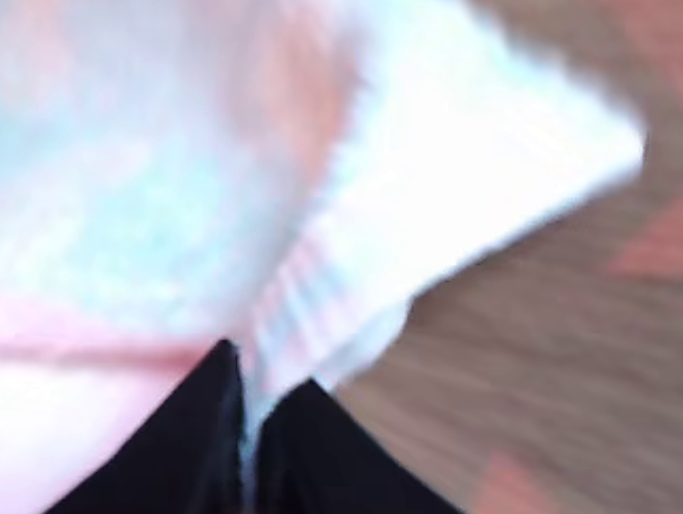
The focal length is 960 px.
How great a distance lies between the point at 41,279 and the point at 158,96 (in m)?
0.048

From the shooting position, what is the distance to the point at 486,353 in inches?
5.84

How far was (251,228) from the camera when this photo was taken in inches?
6.58

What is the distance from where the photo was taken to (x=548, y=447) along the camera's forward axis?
0.473 ft

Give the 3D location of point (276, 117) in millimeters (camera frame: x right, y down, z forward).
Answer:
(-11, -24, 163)

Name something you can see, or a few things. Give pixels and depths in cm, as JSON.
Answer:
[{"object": "tea towel", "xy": [49, 185], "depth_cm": 19.7}]

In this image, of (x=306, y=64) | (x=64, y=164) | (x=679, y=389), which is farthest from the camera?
(x=64, y=164)

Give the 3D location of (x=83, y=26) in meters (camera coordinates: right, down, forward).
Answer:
(-0.053, -0.047, 0.190)

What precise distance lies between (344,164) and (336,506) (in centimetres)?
7.2

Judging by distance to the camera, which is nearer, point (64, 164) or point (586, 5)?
point (586, 5)

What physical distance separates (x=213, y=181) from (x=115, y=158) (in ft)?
0.086

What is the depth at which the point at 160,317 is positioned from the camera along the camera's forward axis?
0.589 feet

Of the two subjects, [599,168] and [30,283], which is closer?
[599,168]

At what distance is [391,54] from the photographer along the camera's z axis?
0.482 ft

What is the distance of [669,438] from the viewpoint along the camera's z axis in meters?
0.135

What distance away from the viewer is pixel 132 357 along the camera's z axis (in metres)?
0.182

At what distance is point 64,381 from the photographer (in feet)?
0.624

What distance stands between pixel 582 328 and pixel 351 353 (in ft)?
0.118
